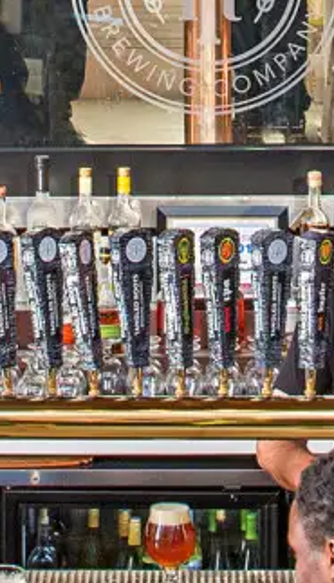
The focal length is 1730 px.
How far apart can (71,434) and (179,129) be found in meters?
2.53

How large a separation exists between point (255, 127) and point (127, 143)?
1.22ft

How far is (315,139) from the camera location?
4977 mm

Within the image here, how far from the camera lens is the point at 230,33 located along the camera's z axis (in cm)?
495

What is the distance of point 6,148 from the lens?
4.96 m

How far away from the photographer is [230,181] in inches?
198

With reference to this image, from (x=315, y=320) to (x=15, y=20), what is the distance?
101 inches

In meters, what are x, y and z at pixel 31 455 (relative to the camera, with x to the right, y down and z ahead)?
(-0.33, 0.40, 4.22)

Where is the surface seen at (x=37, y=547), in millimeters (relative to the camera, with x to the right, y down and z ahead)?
(-326, 644, 4346)

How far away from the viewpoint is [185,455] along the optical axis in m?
4.28

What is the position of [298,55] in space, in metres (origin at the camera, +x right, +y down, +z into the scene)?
(0.38, -0.67, 4.94)

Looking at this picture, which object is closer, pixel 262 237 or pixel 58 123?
pixel 262 237

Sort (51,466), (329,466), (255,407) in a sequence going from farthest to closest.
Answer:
(51,466), (255,407), (329,466)

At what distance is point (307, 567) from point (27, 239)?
0.77 m

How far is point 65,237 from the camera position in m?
2.58

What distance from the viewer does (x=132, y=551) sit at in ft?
14.4

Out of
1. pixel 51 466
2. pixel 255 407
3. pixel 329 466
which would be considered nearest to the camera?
pixel 329 466

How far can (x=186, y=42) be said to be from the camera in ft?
16.2

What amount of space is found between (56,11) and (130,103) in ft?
1.10

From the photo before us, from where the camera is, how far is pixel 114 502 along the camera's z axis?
14.2 ft

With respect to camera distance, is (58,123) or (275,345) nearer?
(275,345)

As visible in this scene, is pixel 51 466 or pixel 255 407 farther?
pixel 51 466

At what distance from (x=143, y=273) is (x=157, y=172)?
7.90ft
